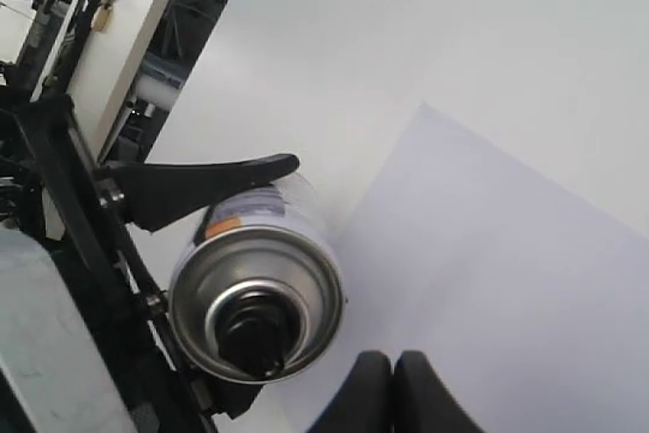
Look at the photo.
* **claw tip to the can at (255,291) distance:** 3.0 in
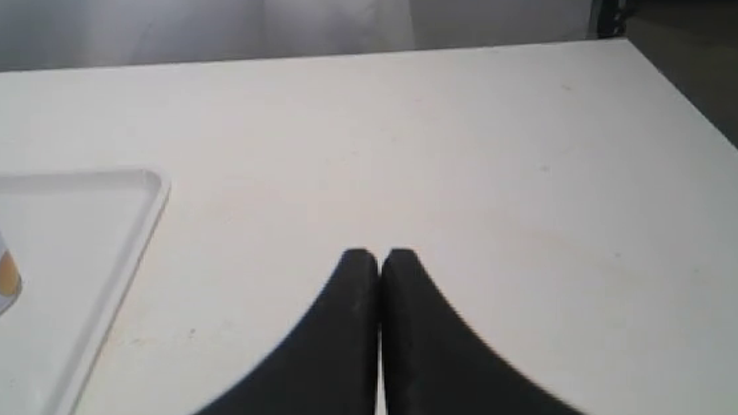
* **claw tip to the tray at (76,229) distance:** 15.3 in
